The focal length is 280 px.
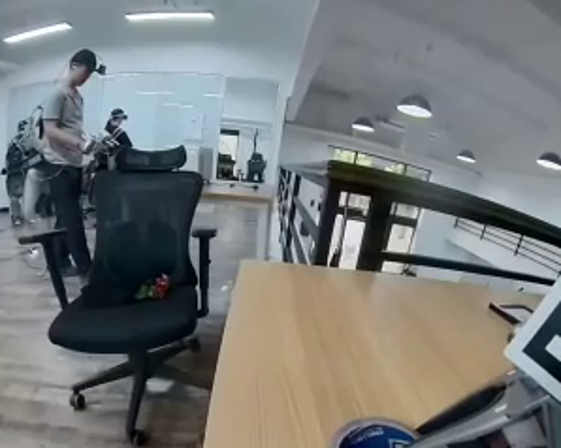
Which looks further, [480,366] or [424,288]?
[424,288]

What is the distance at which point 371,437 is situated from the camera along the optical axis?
20.1cm

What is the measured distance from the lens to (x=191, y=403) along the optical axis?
1.223m

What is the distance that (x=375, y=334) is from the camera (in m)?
0.419

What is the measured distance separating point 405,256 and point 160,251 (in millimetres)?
1093

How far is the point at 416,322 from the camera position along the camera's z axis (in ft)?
1.542

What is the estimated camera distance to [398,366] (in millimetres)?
335

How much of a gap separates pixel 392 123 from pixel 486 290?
777.3 cm

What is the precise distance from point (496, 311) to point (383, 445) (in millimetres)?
567

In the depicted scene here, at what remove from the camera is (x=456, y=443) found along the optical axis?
12.3 centimetres

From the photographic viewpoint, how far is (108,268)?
51.66 inches

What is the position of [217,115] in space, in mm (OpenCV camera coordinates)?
(-1144, -1937, 5395)

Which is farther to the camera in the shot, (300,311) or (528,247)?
(528,247)

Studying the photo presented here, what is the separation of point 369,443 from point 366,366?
14.0 cm

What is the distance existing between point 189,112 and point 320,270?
17.666 ft

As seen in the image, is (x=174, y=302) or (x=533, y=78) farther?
(x=533, y=78)

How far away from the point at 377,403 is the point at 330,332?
16.1 centimetres

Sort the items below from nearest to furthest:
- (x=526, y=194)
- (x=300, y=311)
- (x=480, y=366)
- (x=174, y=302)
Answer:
(x=480, y=366)
(x=300, y=311)
(x=174, y=302)
(x=526, y=194)

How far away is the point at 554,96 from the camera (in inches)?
156.73

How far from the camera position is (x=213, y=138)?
17.866ft

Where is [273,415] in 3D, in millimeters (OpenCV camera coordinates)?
(-16, 190, 249)

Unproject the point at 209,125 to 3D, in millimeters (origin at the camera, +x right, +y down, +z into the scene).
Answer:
(-1273, -1776, 5415)

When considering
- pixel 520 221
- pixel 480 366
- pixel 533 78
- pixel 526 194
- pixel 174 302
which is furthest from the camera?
pixel 526 194
